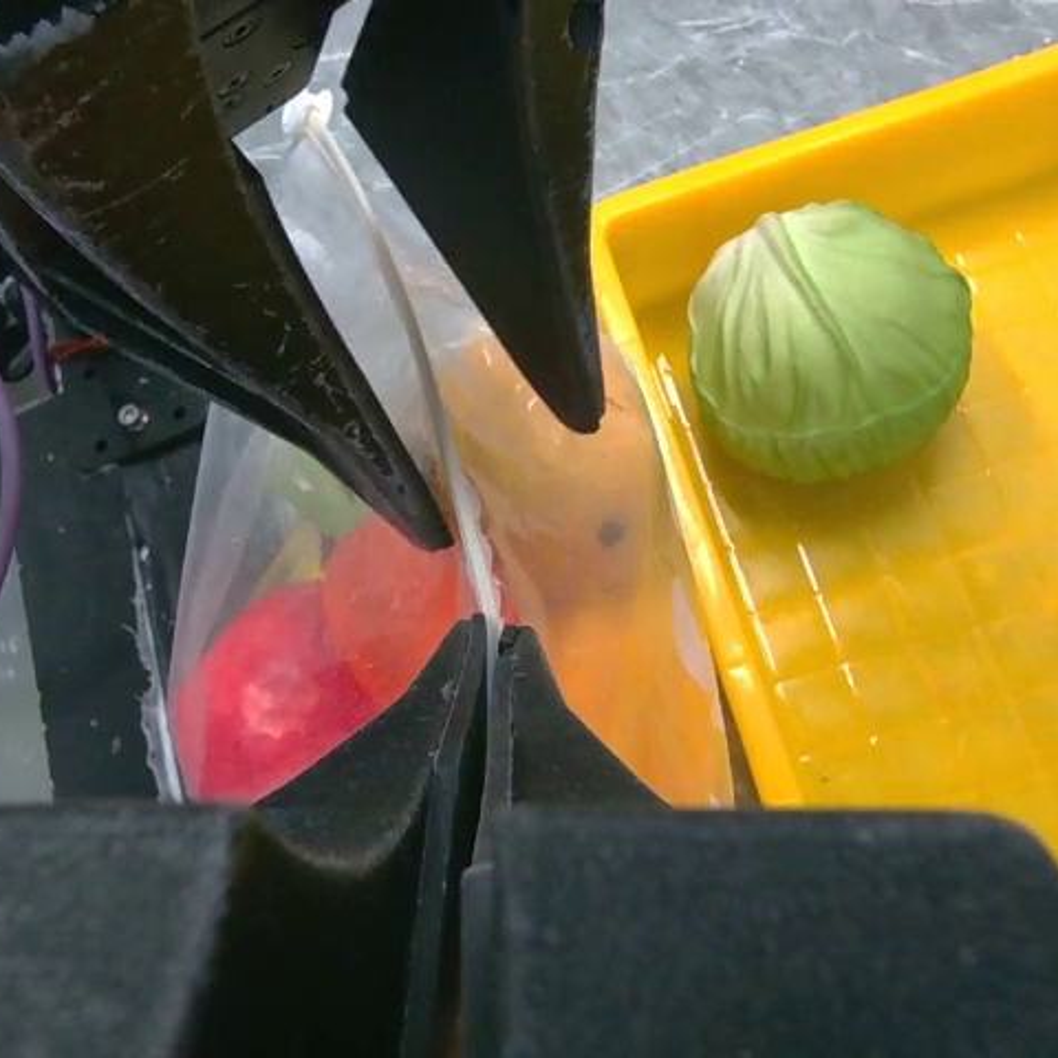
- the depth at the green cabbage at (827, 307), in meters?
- 0.306 m
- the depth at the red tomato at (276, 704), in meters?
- 0.207 m
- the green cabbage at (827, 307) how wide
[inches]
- 3.6 in
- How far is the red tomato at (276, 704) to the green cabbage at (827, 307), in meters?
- 0.210 m
